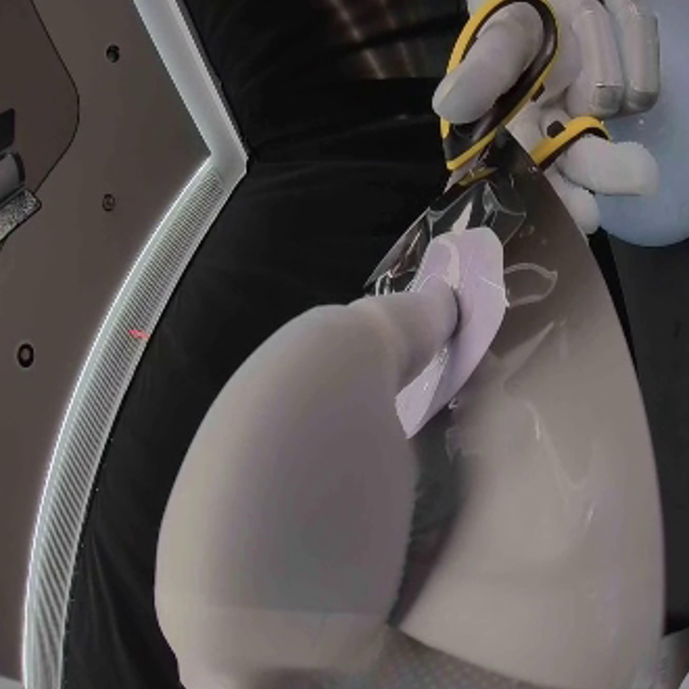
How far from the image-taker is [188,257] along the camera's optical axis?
1.36 meters

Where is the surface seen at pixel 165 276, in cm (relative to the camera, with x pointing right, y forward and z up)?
(-90.9, 128.2, 28.2)

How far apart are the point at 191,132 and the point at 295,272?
0.97 m

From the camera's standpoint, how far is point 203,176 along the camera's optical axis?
136.5 centimetres

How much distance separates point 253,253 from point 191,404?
21.67 inches

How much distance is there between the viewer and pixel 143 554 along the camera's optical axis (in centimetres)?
77.8

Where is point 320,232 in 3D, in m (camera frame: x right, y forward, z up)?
(-0.095, 1.049, 0.339)

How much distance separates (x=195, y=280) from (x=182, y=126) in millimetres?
665

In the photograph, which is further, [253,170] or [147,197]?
[253,170]

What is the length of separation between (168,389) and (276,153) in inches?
44.99

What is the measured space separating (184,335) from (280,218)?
0.58 m

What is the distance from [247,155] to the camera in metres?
1.58

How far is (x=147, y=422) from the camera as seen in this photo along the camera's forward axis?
39.65 inches

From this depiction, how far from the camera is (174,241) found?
129.5 cm

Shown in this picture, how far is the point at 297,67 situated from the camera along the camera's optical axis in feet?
3.69

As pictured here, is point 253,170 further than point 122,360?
Yes

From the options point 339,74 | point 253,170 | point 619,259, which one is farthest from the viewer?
point 253,170

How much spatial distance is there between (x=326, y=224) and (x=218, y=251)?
0.59m

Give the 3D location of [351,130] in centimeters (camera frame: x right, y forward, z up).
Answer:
(1.9, 124.7, 83.9)

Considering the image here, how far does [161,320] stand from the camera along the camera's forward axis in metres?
1.25

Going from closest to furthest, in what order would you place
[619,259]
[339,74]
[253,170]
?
[619,259] < [339,74] < [253,170]

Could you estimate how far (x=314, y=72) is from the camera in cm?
112.1

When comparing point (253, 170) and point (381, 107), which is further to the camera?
point (253, 170)
